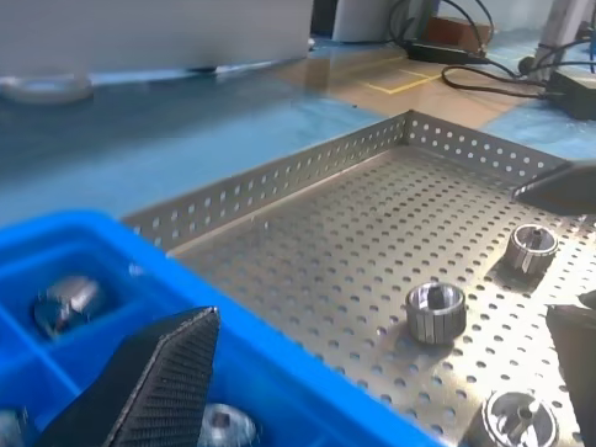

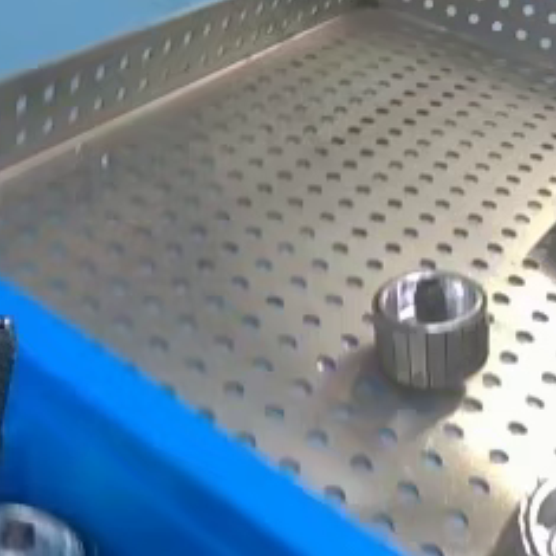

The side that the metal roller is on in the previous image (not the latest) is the right.
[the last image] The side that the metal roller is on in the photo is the right.
